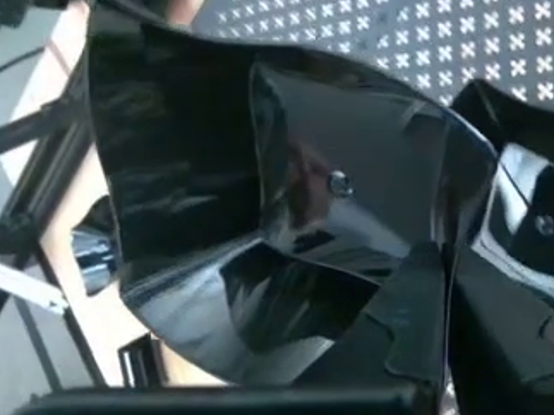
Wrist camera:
Operator: What is the distance between the camera and the glossy black mini plate at 264,186? In mm, please.
Robot: 141
Operator: Next, the distance between the spot at pixel 167,52 and the glossy black mini plate at 264,186. In mm, please.
Robot: 38
Operator: What's the camera's distance to the spot at pixel 479,372? In mm, please.
Robot: 73
Operator: Camera-to-spot at pixel 520,326 range? In mm, please.
Robot: 66
Operator: Would you say the spot at pixel 93,163 sits under 500 mm away from the camera? Yes or no?
Robot: no
Operator: Work out how far the spot at pixel 42,223 is from the camera's viewpoint. In mm, please.
Robot: 788
Operator: What depth does the camera see the spot at pixel 450,177 at? In mm, please.
Robot: 110
